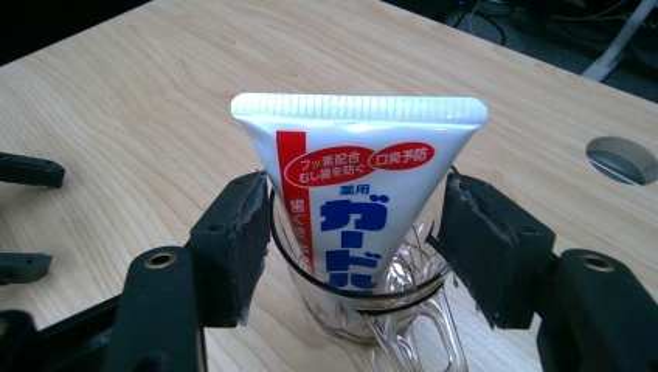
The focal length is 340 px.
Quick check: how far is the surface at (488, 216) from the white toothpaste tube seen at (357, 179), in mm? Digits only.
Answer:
33
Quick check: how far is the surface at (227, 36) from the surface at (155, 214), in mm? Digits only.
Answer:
243
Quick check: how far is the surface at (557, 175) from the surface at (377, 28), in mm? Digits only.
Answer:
248
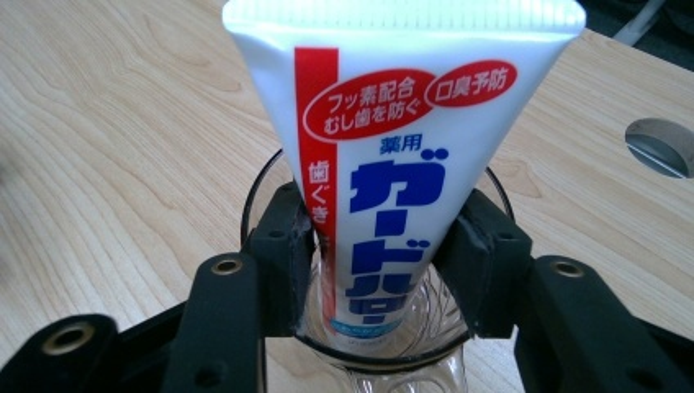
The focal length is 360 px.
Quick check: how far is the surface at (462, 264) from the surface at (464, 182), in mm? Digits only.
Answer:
24
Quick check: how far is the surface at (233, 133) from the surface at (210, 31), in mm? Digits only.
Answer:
120
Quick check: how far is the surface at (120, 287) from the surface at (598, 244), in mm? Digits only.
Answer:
269
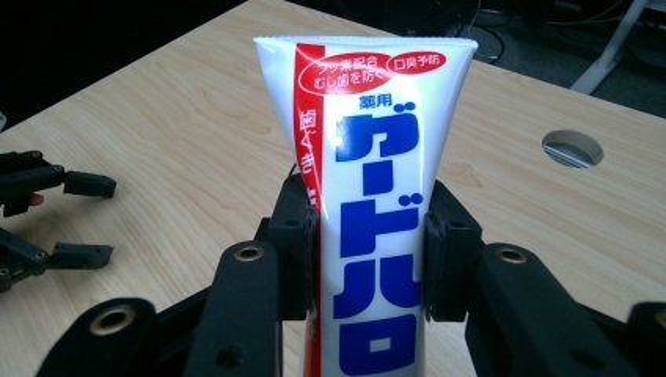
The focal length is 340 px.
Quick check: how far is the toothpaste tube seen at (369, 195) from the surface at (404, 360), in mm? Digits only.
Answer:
44
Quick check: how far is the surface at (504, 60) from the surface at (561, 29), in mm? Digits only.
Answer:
372
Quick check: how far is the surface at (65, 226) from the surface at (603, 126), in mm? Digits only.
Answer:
528
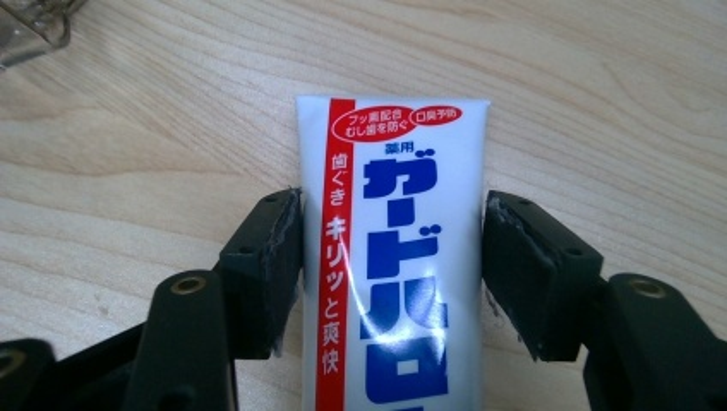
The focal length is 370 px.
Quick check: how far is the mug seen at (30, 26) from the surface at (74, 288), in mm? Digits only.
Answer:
90
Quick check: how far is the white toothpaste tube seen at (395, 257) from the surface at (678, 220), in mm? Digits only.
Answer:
103
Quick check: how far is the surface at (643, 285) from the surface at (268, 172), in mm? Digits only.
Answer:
101
